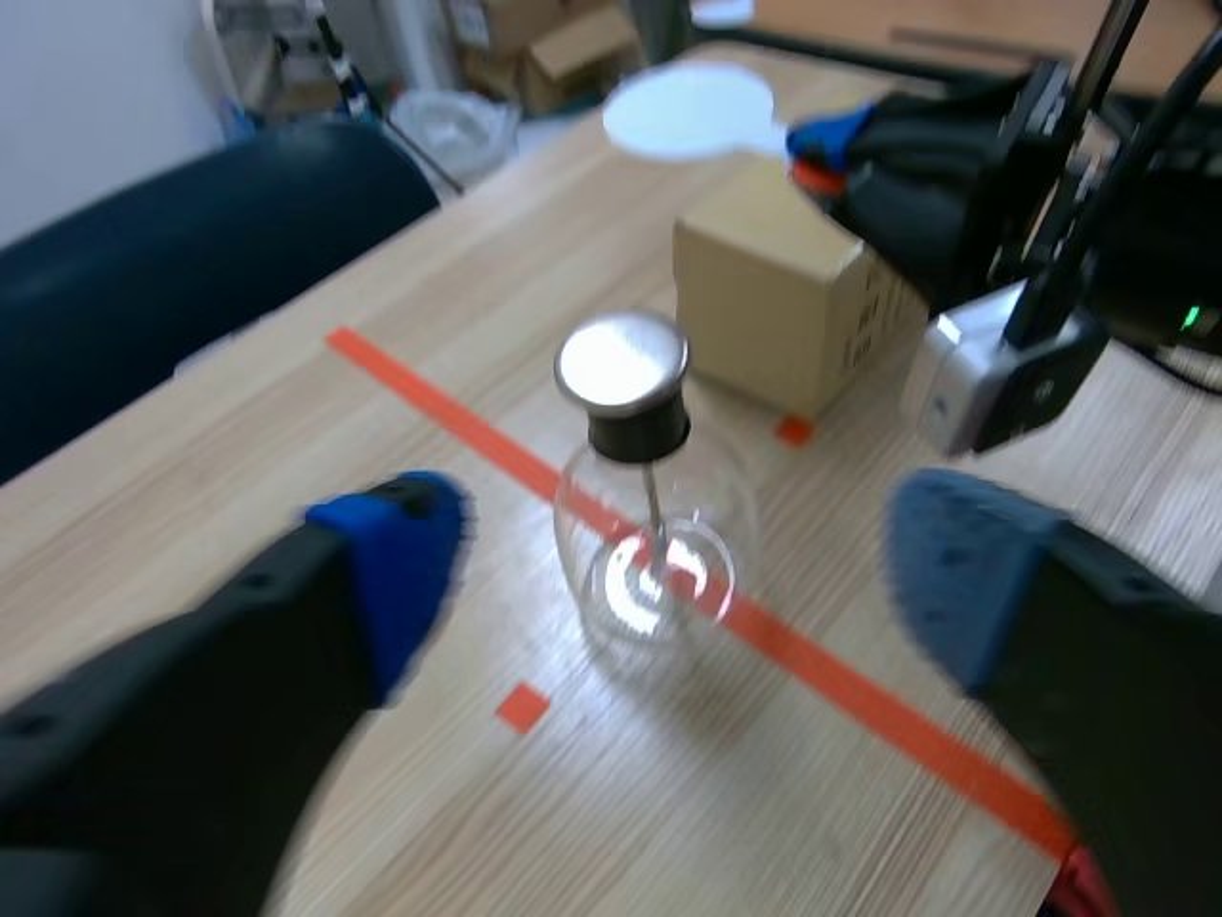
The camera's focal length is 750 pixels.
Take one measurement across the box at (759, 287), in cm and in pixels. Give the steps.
Physical size ≈ 13.5 cm
Opposite edges: (684, 214), (853, 378)
Apparent size = √((853 − 684)² + (378 − 214)²) = 235 px
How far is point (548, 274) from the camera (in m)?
0.547
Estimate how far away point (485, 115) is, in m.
2.064
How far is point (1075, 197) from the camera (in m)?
0.214
